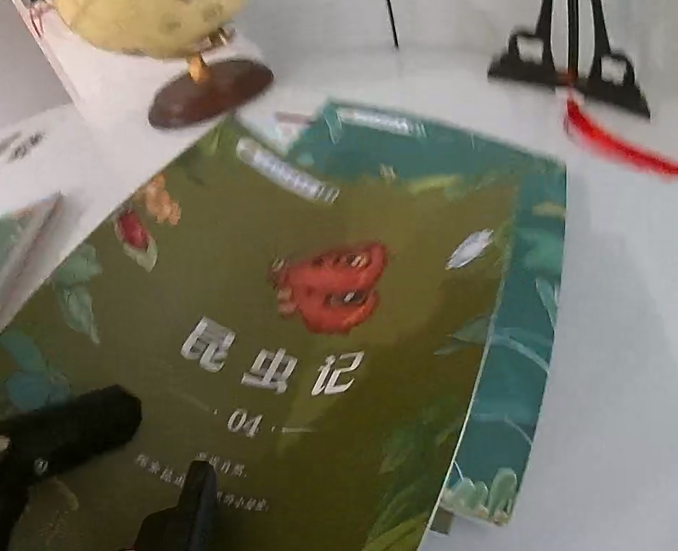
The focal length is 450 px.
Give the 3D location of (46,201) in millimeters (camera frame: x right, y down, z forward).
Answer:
(-256, -79, 338)

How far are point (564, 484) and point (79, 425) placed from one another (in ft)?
0.568

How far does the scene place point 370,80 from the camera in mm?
403

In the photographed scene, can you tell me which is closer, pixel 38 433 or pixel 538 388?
pixel 38 433

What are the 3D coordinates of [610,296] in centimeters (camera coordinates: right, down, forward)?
(14.4, 0.3, 20.4)

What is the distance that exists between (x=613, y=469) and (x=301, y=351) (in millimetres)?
139

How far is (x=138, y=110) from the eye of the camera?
1.557ft

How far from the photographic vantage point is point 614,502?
0.138 m

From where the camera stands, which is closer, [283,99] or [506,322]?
[506,322]

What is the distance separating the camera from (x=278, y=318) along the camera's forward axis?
0.167 m

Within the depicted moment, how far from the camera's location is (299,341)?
15.8 cm

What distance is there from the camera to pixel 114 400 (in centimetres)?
11.2

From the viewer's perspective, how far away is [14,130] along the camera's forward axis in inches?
24.12

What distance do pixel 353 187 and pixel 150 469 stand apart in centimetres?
17.1

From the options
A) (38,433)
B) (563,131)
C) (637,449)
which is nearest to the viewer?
(38,433)

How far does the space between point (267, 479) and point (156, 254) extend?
0.318 feet

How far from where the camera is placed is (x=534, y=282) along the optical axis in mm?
192

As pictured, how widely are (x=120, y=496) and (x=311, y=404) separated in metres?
0.065

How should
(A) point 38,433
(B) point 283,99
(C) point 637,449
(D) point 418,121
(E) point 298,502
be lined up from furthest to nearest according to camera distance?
(B) point 283,99 > (D) point 418,121 > (C) point 637,449 > (E) point 298,502 > (A) point 38,433

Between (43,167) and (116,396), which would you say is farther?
(43,167)

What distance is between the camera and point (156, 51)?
1.138 ft

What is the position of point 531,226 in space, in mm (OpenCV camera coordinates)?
(100, -29, 216)

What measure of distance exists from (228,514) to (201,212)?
0.128 meters
